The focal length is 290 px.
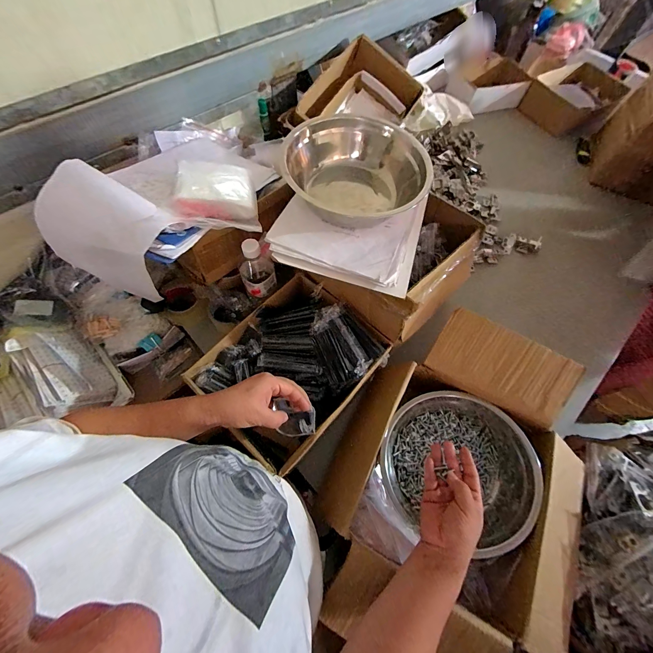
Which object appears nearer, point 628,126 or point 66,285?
point 66,285

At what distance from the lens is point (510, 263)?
80.7 centimetres

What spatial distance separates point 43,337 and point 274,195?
1.861 ft

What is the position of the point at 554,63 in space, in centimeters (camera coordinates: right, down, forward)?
(83.2, -96.0, 107.2)

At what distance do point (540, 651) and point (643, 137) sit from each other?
1.298 m

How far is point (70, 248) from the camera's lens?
475 mm

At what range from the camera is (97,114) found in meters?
0.521

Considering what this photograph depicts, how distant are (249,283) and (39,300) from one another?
45.5 cm

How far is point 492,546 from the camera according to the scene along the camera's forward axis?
45.4 cm

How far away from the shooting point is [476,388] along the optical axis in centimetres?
53.0

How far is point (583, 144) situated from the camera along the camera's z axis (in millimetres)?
1037

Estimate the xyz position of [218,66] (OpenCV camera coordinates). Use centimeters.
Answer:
(-21.7, -52.3, 59.1)

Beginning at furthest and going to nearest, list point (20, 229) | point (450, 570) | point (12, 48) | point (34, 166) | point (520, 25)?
point (520, 25) > point (20, 229) > point (34, 166) > point (12, 48) > point (450, 570)

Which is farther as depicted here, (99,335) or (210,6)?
(99,335)

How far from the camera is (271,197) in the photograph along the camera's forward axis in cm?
56.0

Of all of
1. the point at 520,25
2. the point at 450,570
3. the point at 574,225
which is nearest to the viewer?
the point at 450,570

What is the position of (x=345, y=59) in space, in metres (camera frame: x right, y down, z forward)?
(0.046, -0.648, 0.712)

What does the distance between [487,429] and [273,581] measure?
1.571 feet

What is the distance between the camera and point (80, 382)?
0.589m

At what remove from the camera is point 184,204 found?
0.464 meters

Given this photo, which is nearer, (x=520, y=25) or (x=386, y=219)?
(x=386, y=219)

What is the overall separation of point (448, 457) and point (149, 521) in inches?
15.50

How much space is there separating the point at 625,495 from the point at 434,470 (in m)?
0.365
